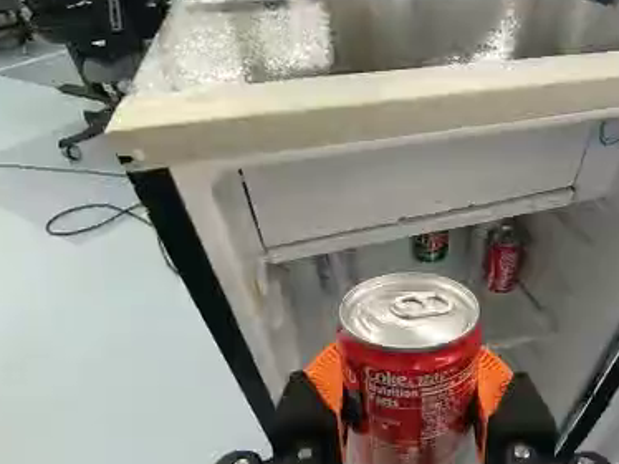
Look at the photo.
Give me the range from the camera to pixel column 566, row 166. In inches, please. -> About 14.4in.
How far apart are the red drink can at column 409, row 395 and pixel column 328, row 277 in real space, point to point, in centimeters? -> About 50.9cm.
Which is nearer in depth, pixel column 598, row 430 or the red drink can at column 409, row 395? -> The red drink can at column 409, row 395.
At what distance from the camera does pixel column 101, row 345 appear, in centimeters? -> About 119.9cm.
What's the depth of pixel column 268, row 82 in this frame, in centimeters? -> About 27.2cm.
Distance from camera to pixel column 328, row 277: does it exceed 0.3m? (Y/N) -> Y.
